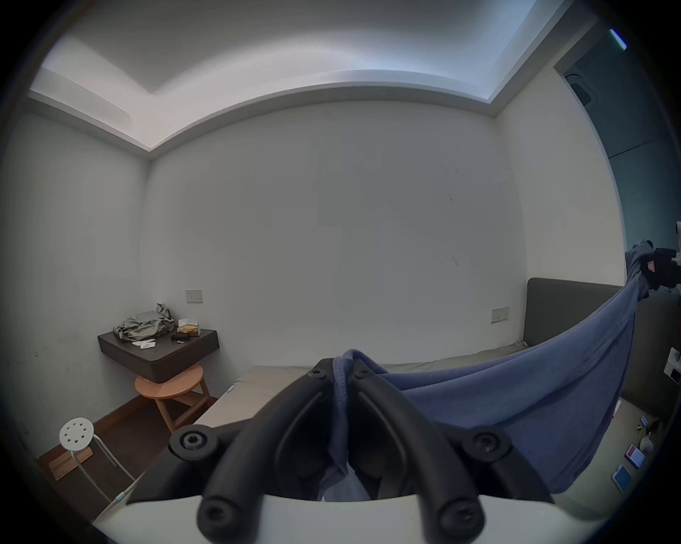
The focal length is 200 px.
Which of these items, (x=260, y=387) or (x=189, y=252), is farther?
(x=189, y=252)

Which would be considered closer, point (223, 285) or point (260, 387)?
point (260, 387)

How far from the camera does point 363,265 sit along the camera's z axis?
1160 millimetres

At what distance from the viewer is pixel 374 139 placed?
1.125m

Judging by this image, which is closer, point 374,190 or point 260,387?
point 260,387

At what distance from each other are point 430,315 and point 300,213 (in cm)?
101.1

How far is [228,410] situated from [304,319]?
0.680 meters

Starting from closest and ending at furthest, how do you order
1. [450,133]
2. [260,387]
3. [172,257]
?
[260,387] → [450,133] → [172,257]

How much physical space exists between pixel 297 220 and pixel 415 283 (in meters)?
0.802

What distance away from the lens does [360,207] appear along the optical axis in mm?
1150

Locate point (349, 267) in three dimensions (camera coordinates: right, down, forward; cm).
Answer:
(4.8, -3.3, 116.6)

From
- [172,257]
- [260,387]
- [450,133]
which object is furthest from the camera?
[172,257]

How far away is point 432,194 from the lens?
112.0 centimetres

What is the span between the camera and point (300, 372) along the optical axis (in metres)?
1.128

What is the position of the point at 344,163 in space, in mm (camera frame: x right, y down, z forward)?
(21, -686, 1144)

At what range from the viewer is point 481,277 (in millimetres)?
1118

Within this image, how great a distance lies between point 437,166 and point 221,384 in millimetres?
2247

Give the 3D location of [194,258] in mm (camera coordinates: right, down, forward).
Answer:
(-1069, -106, 1228)

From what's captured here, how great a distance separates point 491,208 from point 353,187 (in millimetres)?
967

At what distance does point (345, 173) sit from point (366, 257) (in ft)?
1.754

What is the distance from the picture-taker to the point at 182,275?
4.065 feet

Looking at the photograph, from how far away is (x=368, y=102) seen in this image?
1.112 meters

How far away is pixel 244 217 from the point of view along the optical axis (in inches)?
47.04
